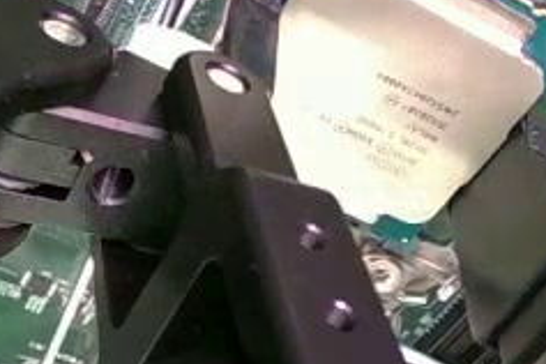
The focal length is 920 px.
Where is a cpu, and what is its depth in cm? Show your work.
Pixel: (406, 70)
Endpoints: (279, 13), (501, 141)
Size in pixels = √((501 − 279)² + (141 − 13)²) = 256 px
Physical size ≈ 4.3 cm
Depth = focal length × physical size ÷ size in pixels = 920 × 4.3 ÷ 256 = 15.5 cm
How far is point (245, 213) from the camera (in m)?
0.086
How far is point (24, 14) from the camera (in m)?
0.106
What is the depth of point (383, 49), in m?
0.145
